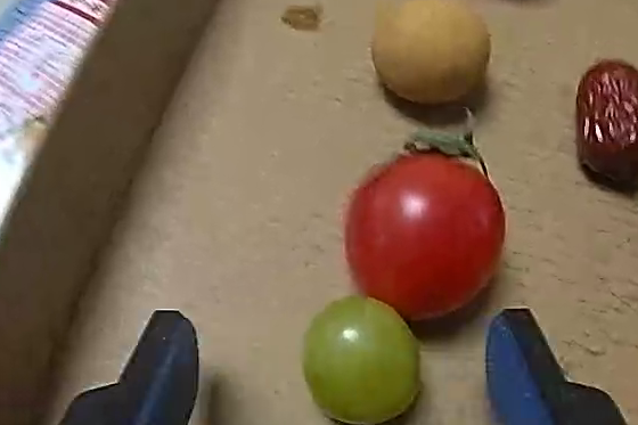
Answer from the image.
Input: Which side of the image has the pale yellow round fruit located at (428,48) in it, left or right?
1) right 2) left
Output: 1)
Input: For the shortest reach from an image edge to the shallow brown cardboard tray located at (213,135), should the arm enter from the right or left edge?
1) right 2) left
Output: 2)
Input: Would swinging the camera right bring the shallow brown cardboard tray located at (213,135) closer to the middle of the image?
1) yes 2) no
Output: 2)
